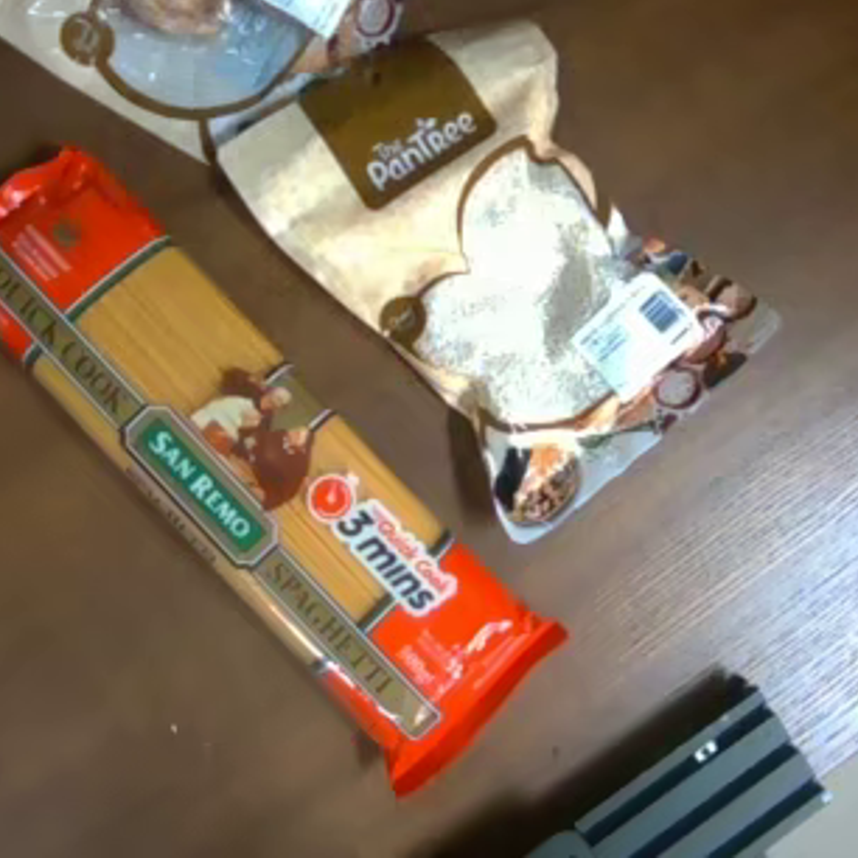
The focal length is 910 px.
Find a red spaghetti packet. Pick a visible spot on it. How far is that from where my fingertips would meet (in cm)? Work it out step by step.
Where the fingertips would meet: at (430, 686), depth ≈ 9.5 cm
Red spaghetti packet: at (119, 326), depth ≈ 38.6 cm
Ahead = object depth − fingertip depth = 38.6 − 9.5 = 29.1 cm
Right of the fingertips ≈ -13.3 cm
Down from the fingertips ≈ -4.6 cm
Total distance = √(ahead² + right² + down²) = √(29.1² + (-13.3)² + (-4.6)²) = 32.3 cm
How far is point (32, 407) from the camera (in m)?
0.412
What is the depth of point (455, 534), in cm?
42.1
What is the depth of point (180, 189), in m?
0.427
